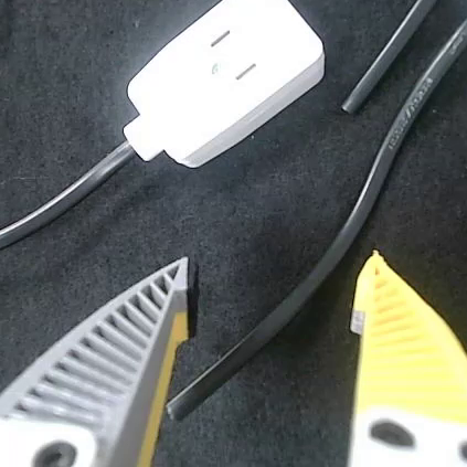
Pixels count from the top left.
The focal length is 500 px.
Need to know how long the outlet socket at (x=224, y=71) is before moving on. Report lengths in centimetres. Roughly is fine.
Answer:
about 6 cm
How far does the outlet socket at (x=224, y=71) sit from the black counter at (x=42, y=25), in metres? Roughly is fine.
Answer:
about 0.08 m
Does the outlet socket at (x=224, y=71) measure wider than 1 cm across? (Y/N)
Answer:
Y
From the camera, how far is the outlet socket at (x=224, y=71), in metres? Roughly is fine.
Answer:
about 0.13 m
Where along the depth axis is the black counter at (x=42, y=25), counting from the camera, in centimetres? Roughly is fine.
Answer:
about 17 cm
